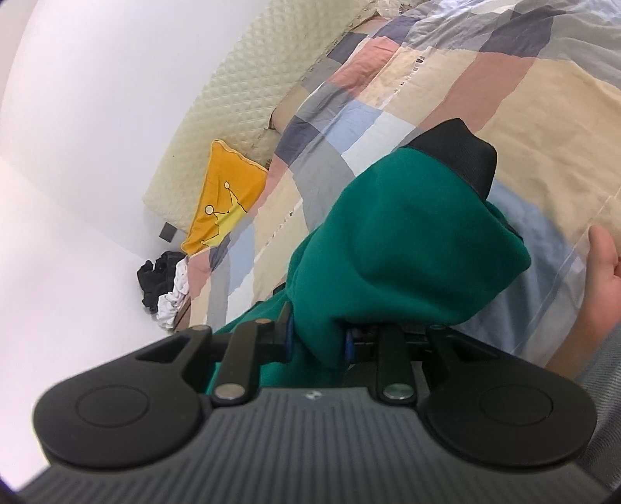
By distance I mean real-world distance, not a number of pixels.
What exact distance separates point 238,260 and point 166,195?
76.2 cm

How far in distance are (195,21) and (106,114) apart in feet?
2.262

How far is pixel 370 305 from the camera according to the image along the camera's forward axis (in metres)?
0.093

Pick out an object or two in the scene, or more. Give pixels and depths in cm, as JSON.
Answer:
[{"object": "orange crown-print pillow", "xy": [225, 202], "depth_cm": 124.6}, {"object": "quilted cream headboard", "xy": [248, 101], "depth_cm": 117.5}]

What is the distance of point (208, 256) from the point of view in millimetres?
1214

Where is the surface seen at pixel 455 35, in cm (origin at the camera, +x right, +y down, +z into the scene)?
(35.6, -52.7, 53.4)

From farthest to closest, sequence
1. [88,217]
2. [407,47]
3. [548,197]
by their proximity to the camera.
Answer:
[88,217] > [407,47] > [548,197]

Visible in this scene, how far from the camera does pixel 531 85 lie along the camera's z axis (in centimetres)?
28.6

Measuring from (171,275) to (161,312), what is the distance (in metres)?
0.241

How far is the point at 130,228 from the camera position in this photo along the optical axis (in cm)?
157.2

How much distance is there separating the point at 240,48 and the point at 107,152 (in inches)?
37.21

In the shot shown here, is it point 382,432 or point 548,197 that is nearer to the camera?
point 382,432

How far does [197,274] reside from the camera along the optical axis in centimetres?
122.9

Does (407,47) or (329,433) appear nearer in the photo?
(329,433)

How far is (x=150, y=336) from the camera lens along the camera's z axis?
4.566 feet

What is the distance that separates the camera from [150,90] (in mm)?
1125

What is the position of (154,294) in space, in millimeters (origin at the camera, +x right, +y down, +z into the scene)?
(-943, 316, 1456)

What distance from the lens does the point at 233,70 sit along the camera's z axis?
3.597 feet
